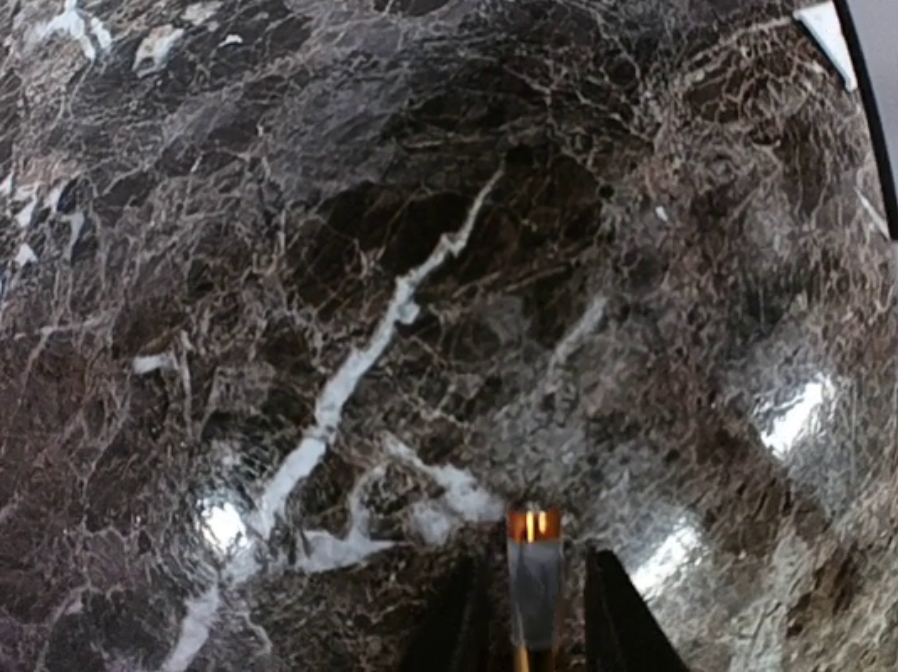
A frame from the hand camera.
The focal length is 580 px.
Question: Which horizontal and vertical shift centers the end effector on the battery located at x=535, y=590?
Answer: It needs 0.000 m to the left and 0.014 m down.

Question: Let me know the depth of the battery located at x=535, y=590.
Answer: Depth: 0.104 m.

